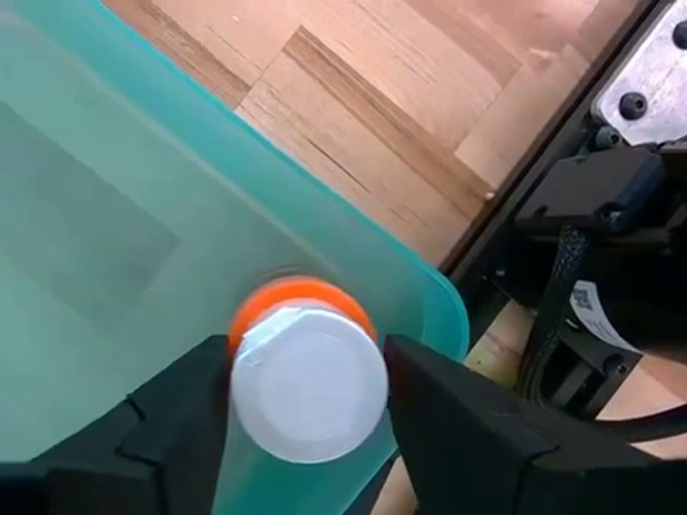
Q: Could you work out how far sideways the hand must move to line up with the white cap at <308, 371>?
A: Close to 4mm left.
